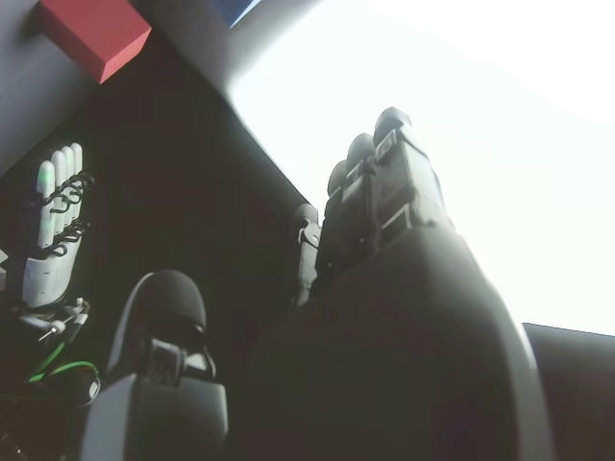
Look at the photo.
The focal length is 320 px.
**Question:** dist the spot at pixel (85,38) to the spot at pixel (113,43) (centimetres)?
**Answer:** 2.3

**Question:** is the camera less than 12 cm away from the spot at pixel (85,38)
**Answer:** No

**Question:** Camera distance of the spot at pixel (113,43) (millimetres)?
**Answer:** 289

